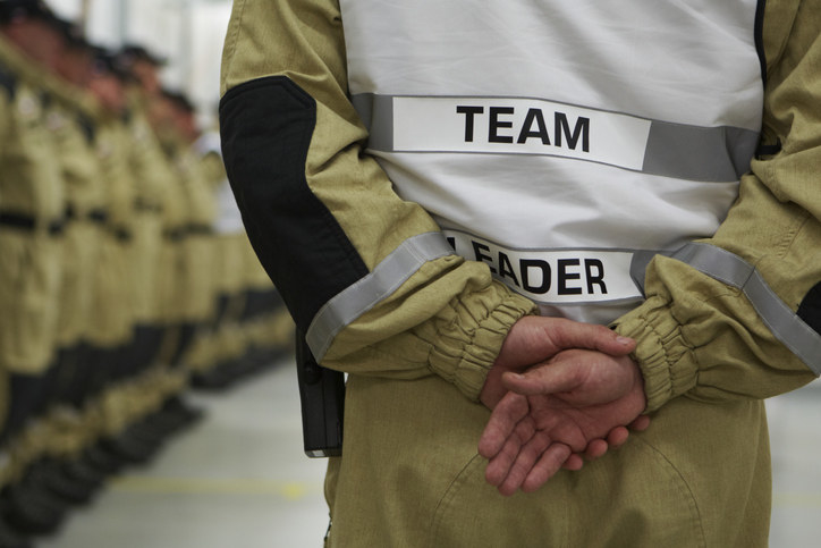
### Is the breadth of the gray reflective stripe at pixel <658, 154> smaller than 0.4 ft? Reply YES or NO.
YES

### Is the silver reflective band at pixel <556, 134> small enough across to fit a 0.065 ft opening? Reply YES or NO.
NO

